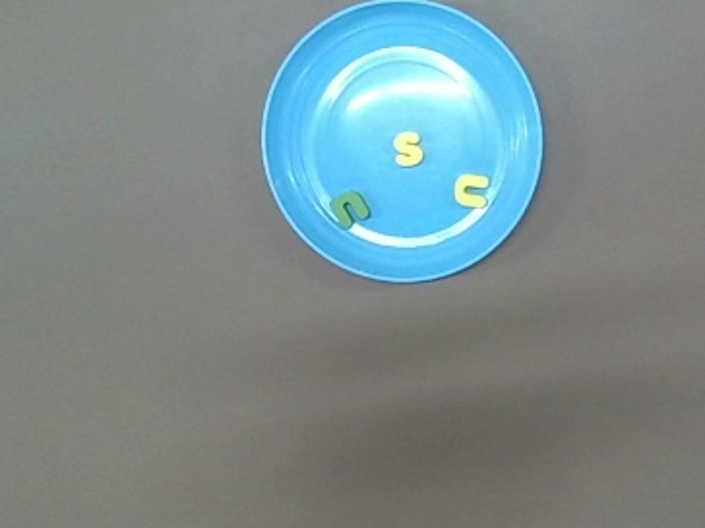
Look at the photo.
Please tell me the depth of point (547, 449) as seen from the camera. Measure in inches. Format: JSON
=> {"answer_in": 22.4}
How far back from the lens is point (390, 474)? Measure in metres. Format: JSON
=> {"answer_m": 0.590}
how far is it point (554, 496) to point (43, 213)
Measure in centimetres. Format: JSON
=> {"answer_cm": 44.6}
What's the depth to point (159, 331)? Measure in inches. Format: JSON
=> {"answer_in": 23.6}
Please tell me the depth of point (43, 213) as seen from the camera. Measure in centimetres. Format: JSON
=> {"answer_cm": 59.7}
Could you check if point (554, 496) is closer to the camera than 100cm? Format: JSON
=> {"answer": true}
